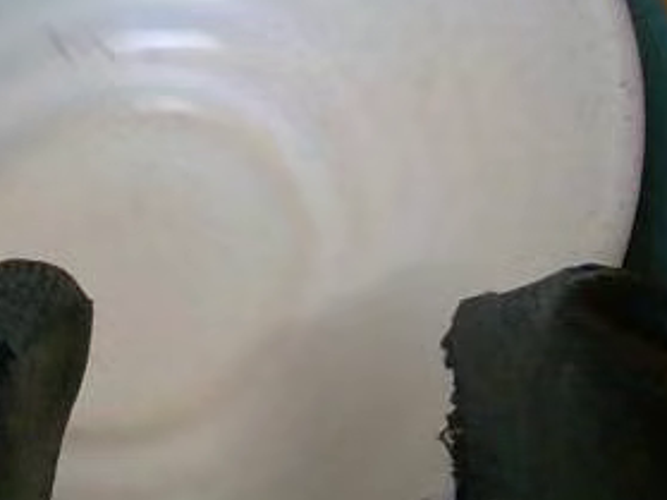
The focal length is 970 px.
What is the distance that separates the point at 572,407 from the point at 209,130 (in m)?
0.12

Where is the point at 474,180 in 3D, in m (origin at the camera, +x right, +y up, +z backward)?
(0.021, 0.011, -0.152)

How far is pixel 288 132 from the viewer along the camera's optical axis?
0.593ft

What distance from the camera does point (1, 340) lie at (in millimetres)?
78

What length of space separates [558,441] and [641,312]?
16mm

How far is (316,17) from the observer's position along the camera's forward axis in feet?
0.58

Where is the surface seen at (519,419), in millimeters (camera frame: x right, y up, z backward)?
(15, -14, -82)

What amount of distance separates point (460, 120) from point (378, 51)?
0.02 m

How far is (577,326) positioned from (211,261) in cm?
10.4

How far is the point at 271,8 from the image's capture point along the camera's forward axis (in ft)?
0.59

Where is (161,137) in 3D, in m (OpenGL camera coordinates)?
(-0.035, 0.023, -0.190)

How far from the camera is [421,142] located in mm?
163

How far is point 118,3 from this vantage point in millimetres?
188

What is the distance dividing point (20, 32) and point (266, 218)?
0.07 meters

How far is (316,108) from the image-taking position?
17.8 cm

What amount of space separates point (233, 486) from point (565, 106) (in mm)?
76

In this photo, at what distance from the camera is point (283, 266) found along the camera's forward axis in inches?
6.81

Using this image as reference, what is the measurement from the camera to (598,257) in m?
0.12
